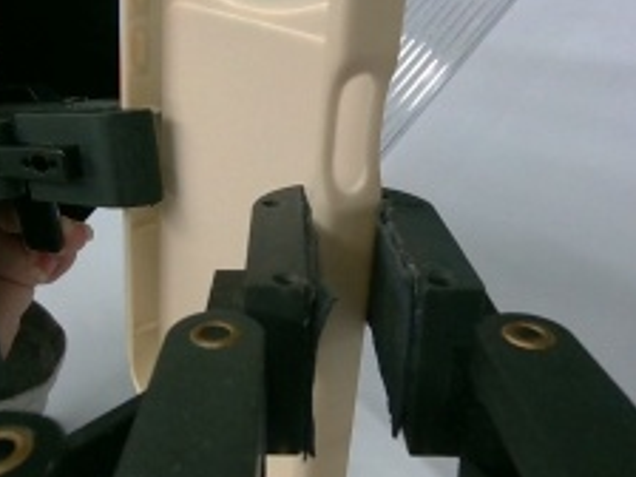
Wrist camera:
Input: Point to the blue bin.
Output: I can't answer that: there isn't a blue bin in the photo.
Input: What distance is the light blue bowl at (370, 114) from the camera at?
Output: I don't see a light blue bowl.
Input: Where along the depth axis is the case at (234, 44), counting from the camera?
Output: The case at (234, 44) sits about 0.116 meters away.
